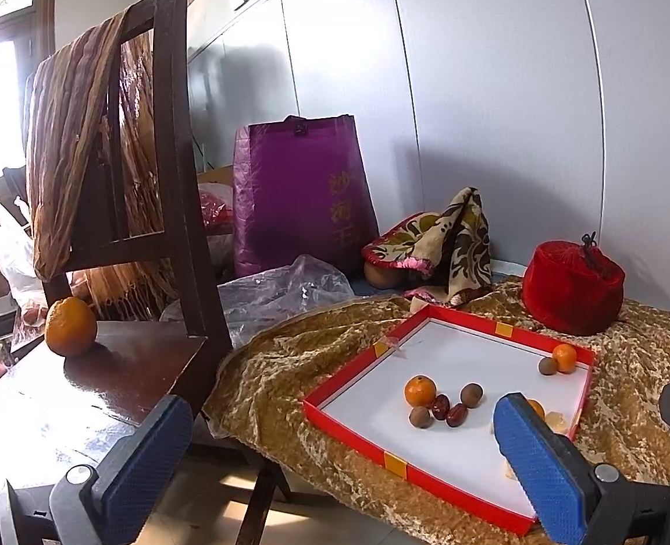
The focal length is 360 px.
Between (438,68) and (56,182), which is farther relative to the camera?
(438,68)

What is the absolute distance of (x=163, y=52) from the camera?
1.161 ft

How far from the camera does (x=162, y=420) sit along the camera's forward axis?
8.7cm

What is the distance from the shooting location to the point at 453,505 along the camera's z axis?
0.805ft

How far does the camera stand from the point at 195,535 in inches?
22.18

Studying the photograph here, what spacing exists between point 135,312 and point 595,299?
0.773 meters

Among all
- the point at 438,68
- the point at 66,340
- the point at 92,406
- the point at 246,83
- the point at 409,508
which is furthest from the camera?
the point at 246,83

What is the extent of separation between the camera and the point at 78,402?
1.060ft

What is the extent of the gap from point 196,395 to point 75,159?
37.6 centimetres

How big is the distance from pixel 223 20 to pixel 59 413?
1.318 m

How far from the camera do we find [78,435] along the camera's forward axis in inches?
10.70

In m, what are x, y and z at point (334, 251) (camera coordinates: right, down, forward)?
(-0.002, -0.036, 0.624)

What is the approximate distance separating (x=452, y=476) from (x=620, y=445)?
18.4 cm

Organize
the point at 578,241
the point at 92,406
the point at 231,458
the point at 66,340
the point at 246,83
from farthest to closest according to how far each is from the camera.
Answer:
the point at 246,83 > the point at 231,458 > the point at 578,241 > the point at 66,340 > the point at 92,406

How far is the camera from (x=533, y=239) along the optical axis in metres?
0.592

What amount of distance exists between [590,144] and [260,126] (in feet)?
1.744

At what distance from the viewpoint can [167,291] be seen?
24.14 inches

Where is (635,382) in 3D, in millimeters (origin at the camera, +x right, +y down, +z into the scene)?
(378, 132, 316)

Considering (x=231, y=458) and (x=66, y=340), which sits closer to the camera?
(x=66, y=340)

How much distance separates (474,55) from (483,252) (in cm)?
37.1

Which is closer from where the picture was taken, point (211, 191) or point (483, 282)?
point (483, 282)

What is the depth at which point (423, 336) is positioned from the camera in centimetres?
49.2

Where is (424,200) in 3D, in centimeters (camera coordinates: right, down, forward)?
(19.3, -15.8, 75.3)
